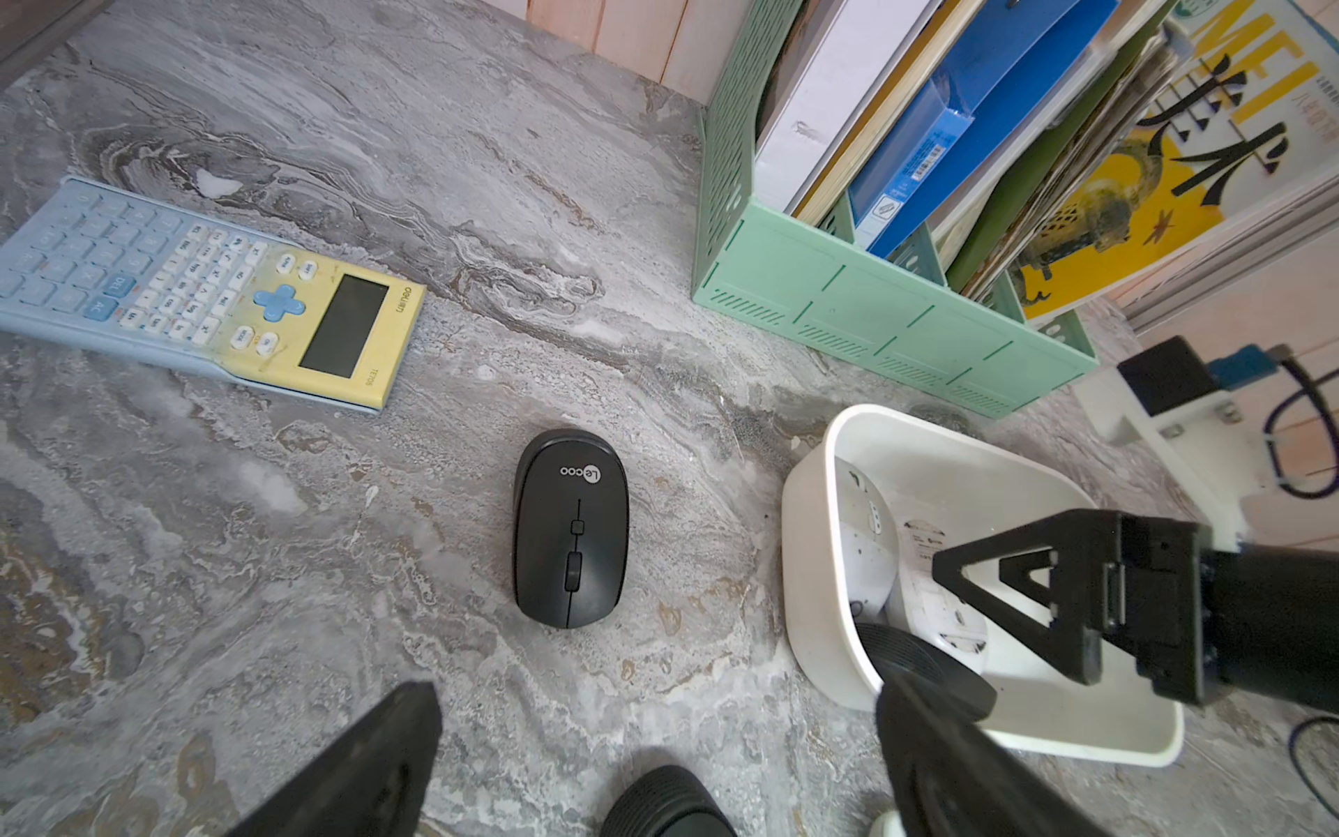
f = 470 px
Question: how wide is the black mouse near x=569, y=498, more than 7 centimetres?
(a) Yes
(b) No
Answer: (b) No

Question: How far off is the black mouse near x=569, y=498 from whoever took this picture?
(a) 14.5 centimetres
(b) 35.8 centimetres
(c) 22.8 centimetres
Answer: (c) 22.8 centimetres

